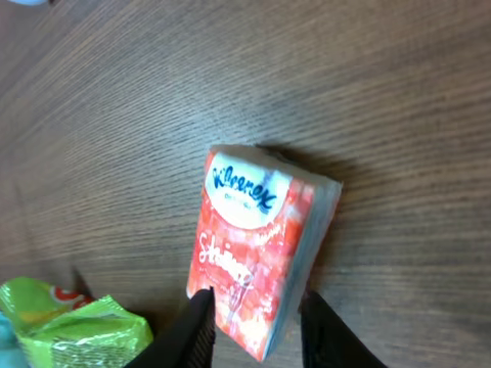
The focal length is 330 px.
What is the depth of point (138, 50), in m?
0.192
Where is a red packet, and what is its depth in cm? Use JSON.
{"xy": [268, 200], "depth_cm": 11.5}
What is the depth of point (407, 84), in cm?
11.8
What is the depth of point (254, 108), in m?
0.153
